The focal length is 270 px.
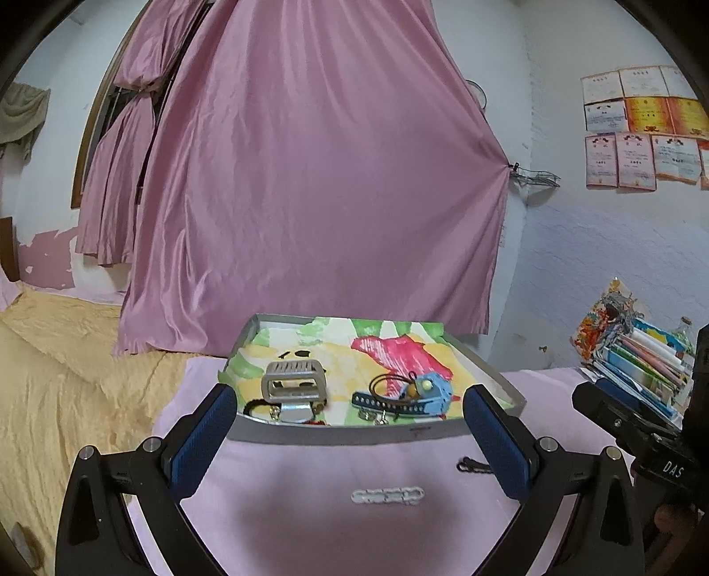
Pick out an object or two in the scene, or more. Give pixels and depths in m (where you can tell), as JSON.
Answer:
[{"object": "white beaded clip", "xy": [388, 495], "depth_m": 0.184}, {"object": "yellow bedspread", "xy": [67, 377]}, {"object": "pink curtain", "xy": [310, 177], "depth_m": 0.924}, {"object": "black band", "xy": [253, 406]}, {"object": "blue watch", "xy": [441, 394], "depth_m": 0.278}, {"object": "black clip", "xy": [474, 466], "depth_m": 0.213}]

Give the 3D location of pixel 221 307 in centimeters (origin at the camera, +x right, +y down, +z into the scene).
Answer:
(-42.8, -0.5, 83.8)

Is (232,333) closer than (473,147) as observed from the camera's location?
Yes

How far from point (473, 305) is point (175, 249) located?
129.1cm

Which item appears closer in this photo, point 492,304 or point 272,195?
point 272,195

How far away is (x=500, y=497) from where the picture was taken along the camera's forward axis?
0.179m

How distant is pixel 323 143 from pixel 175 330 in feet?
2.748

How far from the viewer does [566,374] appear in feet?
1.428

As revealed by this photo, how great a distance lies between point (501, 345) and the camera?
1.388m

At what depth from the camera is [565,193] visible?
3.071 feet

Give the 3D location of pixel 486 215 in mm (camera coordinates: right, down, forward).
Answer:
(620, -430, 1085)

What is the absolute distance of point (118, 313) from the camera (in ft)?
3.018

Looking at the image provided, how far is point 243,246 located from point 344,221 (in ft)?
1.265

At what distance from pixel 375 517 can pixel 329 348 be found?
275 mm

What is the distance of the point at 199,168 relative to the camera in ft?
2.530

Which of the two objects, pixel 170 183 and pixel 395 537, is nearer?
pixel 395 537

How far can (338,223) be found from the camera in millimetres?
993

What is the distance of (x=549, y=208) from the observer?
1.059 meters
